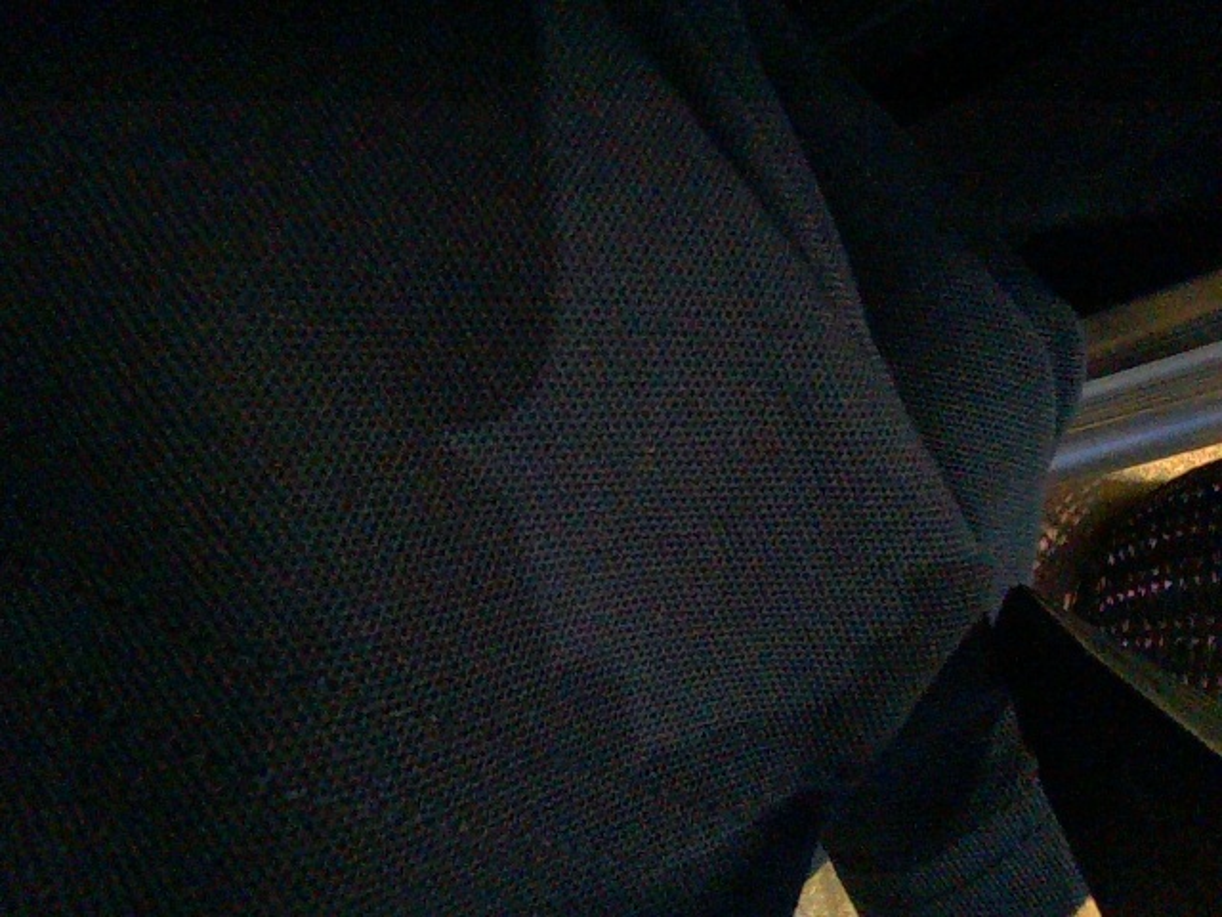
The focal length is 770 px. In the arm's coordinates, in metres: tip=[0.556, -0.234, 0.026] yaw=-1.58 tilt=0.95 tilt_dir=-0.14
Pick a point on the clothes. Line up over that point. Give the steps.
Clothes: pixel (476, 480)
Going straight down, the gripper lands at: (687, 607)
Gap right in the picture ≈ -0.030 m
Gap up in the picture ≈ 0.002 m
Picture right, in the arm's axes = (cos(yaw), sin(yaw)) = (cos(-1.58), sin(-1.58)) = (-0.009, -1.000)
Picture up, in the arm's axes = (-sin(yaw), cos(yaw)) = (1.000, -0.009)
Move = gap right * picture right + gap up * picture up = -0.030 * (-0.009, -1.000) + 0.002 * (1.000, -0.009) = (0.002, 0.030) m
New position = tip + move = (0.556, -0.234) + (0.002, 0.030) = (0.558, -0.204) m
Length of the move = sqrt(0.002^2 + 0.030^2) = 0.030 m
Lined up before the move (within 0.02 m)? 0.030 >= 0.02, so no
